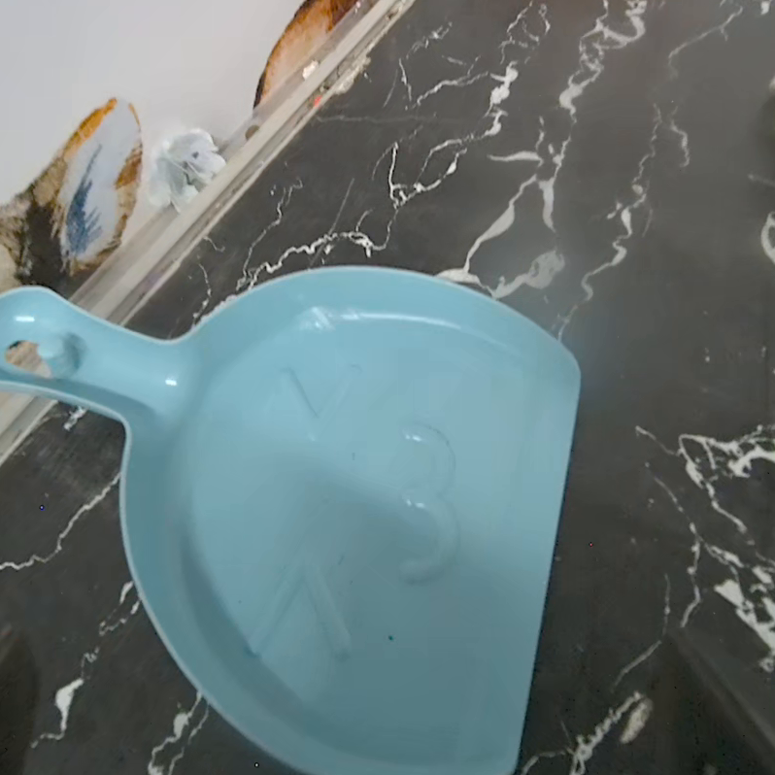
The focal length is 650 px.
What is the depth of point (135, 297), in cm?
30.0
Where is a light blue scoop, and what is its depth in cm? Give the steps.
Position in the image: (344, 514)
Edges: (213, 707), (284, 277)
Apparent size = √((284 − 213)² + (707 − 277)²) = 436 px
Real size ≈ 13.1 cm
Distance = focal length × real size ÷ apparent size = 650 × 13.1 ÷ 436 = 19.5 cm
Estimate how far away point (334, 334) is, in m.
0.248
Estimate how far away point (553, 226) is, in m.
0.274
